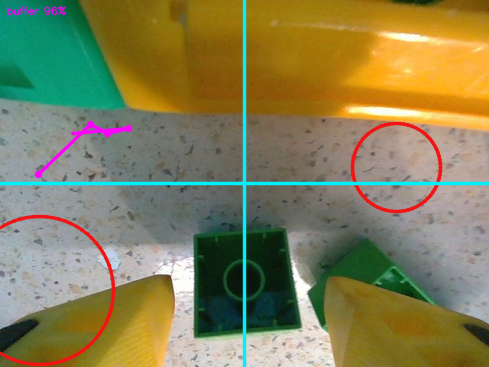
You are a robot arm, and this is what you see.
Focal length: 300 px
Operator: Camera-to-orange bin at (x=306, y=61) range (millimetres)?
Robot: approximately 58 millimetres
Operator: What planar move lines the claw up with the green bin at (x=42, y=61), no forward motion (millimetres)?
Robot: left by 40 millimetres and up by 68 millimetres
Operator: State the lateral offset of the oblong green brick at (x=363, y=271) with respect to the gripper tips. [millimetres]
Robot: right by 39 millimetres
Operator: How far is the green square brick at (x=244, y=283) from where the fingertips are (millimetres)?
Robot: approximately 6 millimetres
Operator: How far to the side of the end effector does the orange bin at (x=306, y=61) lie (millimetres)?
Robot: right by 11 millimetres
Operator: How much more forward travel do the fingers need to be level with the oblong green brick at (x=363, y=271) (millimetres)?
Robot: approximately 9 millimetres
